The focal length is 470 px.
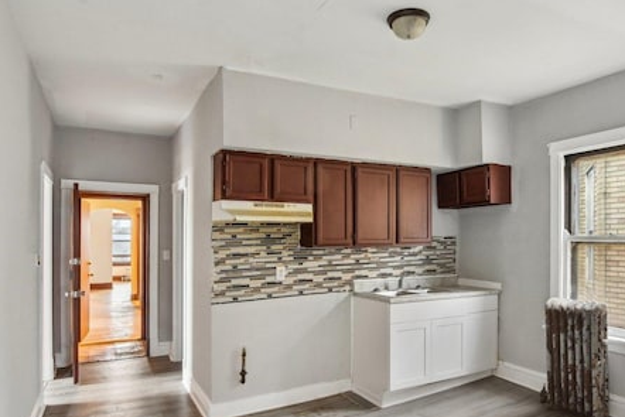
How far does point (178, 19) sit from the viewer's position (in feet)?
9.69

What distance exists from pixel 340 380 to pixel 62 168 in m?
3.85

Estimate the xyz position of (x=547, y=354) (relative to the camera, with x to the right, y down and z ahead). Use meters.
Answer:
(1.96, 1.21, 3.70)

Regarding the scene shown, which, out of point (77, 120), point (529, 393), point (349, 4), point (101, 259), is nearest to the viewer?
point (349, 4)

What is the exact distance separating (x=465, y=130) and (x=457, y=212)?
941 millimetres

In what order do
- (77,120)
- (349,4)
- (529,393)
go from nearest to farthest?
(349,4) → (529,393) → (77,120)

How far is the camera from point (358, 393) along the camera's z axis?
4.15 meters

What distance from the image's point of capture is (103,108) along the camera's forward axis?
4864 millimetres

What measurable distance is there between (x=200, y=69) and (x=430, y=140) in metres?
2.16

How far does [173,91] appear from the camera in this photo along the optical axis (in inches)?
169

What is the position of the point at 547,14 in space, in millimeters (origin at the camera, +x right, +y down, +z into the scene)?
(1377, -1126, 2730)

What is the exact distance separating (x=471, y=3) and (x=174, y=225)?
4142 millimetres

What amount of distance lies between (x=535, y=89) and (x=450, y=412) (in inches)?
112

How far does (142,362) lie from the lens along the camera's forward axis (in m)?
5.52

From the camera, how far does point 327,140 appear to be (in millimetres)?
4066

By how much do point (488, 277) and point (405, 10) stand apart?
2.95 m

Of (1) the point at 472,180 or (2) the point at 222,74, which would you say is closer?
(2) the point at 222,74

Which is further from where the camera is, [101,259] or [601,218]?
[101,259]

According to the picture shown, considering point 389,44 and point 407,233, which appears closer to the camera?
point 389,44

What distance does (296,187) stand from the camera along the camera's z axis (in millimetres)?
3953

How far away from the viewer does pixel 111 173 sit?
5.77 m

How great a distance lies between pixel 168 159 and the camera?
610cm

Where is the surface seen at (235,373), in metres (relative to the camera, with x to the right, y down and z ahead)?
(-0.60, 1.32, 3.78)
